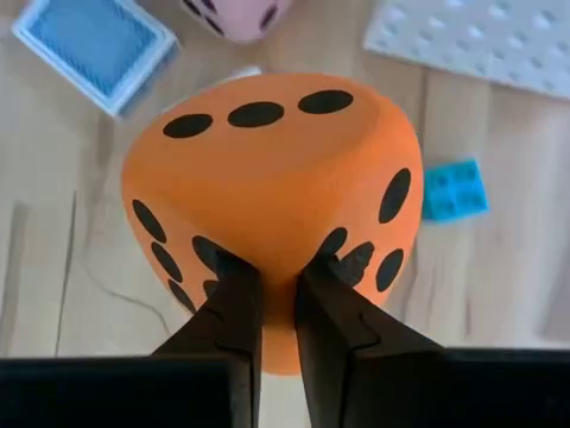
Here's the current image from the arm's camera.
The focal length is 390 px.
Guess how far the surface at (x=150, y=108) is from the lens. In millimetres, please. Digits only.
253
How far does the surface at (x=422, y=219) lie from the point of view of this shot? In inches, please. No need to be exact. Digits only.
10
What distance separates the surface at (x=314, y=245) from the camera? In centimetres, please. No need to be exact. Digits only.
9
